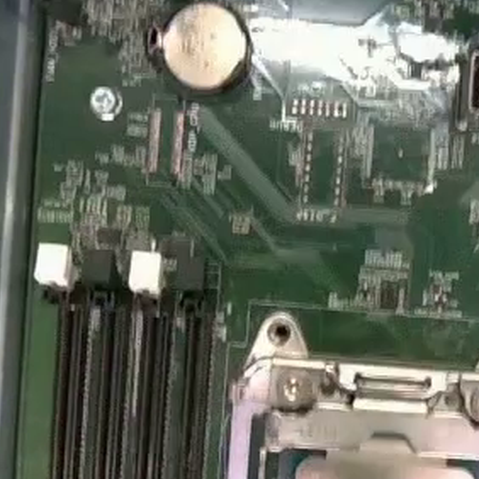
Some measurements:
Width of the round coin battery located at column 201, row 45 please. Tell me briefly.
roughly 0.022 m
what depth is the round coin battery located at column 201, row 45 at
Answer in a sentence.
The camera is 0.159 m from the round coin battery located at column 201, row 45.
